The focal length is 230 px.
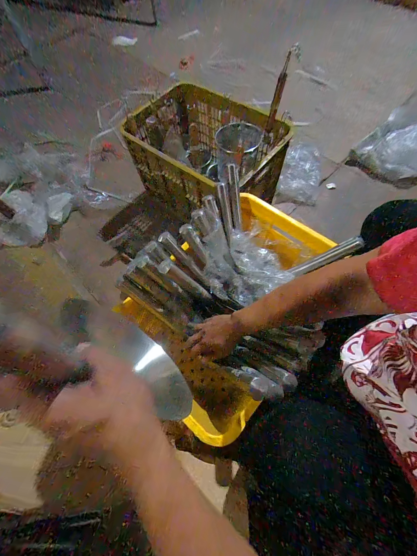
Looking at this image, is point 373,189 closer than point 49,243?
No

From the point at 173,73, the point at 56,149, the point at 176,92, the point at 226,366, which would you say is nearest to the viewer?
the point at 226,366

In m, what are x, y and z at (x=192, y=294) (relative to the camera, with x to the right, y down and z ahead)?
(-0.043, 0.044, 0.597)

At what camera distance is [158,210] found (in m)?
0.957

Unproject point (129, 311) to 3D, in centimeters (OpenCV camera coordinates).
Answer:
(-18.1, 7.6, 52.6)

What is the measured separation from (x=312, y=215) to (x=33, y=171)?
1.336 metres

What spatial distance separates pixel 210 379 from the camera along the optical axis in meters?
0.497

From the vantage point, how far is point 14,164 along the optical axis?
1029 millimetres

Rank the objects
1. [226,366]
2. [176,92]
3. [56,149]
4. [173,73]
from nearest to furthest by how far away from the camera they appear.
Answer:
[226,366]
[176,92]
[173,73]
[56,149]

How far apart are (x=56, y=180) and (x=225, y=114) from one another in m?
0.859

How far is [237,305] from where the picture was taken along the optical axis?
24.78 inches

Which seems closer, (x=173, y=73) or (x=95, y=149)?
(x=173, y=73)

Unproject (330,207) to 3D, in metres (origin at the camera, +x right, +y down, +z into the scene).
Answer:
(0.578, -0.334, 1.085)

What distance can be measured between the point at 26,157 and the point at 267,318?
1255 millimetres

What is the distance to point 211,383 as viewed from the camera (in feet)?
1.605

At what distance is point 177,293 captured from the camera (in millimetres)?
576

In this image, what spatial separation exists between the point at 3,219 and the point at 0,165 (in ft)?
0.867

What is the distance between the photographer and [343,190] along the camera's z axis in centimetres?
110.1

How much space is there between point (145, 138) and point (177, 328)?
2.453 feet

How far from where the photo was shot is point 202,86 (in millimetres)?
853

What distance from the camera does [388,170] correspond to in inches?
43.83

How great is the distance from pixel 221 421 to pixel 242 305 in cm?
28.3

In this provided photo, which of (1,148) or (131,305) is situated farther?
(1,148)
